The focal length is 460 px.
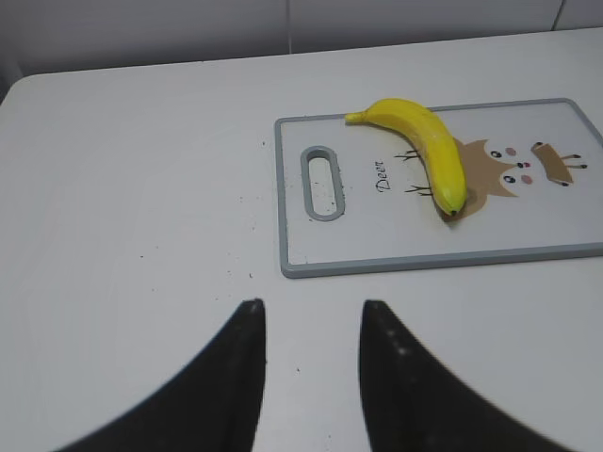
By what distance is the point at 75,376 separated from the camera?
0.355 metres

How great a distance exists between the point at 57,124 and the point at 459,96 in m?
0.493

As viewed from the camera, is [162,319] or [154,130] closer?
[162,319]

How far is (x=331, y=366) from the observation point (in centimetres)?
35.4

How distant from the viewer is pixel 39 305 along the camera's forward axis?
1.301 ft

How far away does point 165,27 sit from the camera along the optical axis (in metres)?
0.651

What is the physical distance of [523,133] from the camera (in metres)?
0.520

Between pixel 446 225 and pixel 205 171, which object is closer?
pixel 446 225

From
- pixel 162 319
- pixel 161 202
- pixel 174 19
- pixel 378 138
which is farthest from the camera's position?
pixel 174 19

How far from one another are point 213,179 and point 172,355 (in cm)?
19.7

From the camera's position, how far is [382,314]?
107 millimetres

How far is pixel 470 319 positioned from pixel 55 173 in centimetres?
44.3

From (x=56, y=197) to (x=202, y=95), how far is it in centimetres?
21.6

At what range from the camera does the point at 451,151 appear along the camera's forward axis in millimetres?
461

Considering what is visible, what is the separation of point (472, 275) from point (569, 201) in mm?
134

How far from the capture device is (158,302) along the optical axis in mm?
395

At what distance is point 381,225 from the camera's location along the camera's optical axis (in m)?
0.440

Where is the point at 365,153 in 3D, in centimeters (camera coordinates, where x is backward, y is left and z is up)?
(-50.9, -6.7, 6.6)

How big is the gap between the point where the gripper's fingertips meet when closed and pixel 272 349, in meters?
0.257

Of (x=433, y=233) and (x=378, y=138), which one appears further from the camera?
(x=378, y=138)

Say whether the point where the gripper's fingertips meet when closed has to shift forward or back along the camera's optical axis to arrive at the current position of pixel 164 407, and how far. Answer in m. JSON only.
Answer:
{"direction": "back", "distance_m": 0.048}

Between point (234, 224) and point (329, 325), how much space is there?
0.140 m

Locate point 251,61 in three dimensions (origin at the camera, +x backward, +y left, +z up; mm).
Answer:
(-647, 74, 211)

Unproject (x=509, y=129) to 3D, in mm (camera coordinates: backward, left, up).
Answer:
(-525, -231, 94)

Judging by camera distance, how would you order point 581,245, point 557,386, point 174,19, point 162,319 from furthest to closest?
point 174,19, point 581,245, point 162,319, point 557,386

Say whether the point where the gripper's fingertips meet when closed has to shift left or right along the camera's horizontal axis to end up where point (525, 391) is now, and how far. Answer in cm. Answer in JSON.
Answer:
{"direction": "right", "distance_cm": 15.8}

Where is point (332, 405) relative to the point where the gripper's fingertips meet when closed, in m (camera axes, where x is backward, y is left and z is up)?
(-0.215, -0.018, -0.107)
